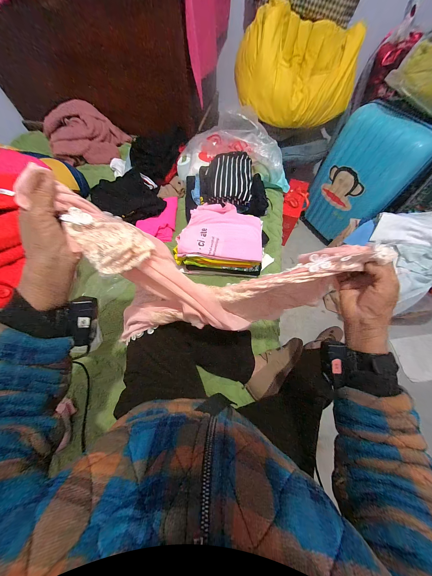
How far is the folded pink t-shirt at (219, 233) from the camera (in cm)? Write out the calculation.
Edges: (176, 239), (262, 246)
Actual size ≈ 29.7 cm
Size in the image = √((262 − 176)² + (246 − 239)²) = 86 px
Focal length ≈ 180 px
Distance = focal length × actual size / size in the image = 180 × 29.7 / 86 = 62.2 cm
